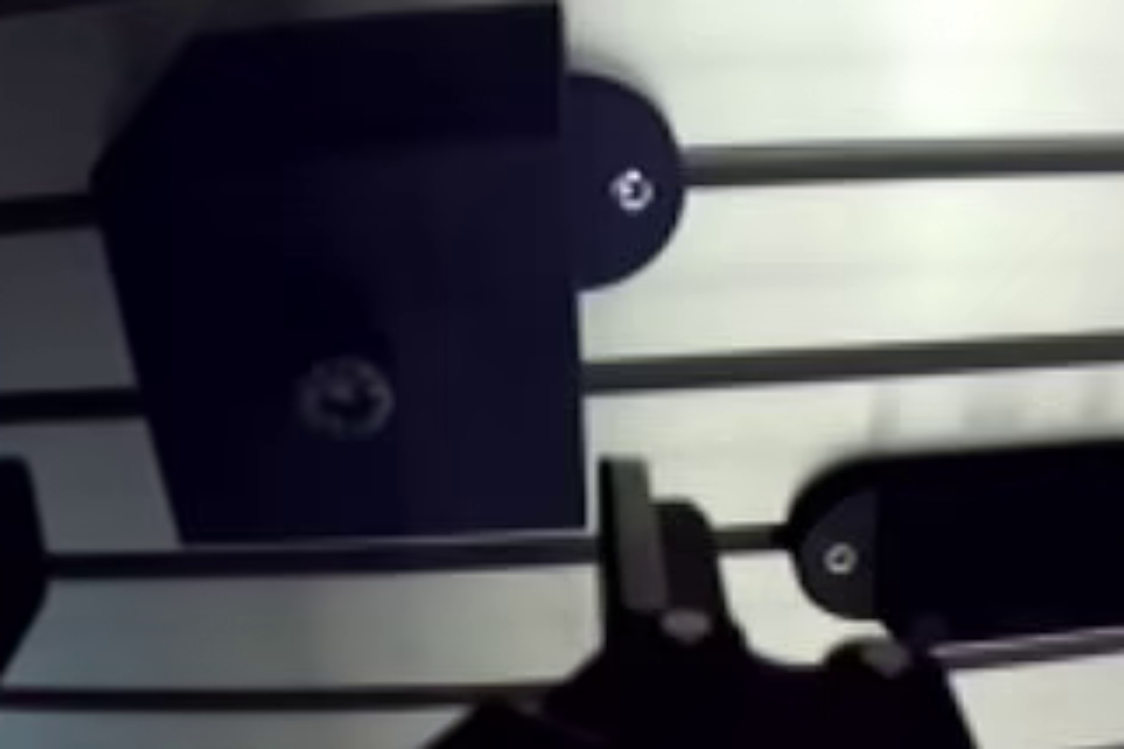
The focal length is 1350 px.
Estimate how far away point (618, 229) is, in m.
0.271
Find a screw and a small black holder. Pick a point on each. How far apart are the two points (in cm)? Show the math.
Screw: pixel (348, 400), depth ≈ 21.6 cm
Small black holder: pixel (379, 190), depth ≈ 20.0 cm
Difference across the image ≈ 3.3 cm
Depth difference = 21.6 - 20.0 = 1.6 cm
Straight-line distance = √(difference across the image² + depth difference²) = √(3.3² + 1.6²) = 3.7 cm
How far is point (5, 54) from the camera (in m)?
0.258
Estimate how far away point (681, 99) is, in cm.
26.6
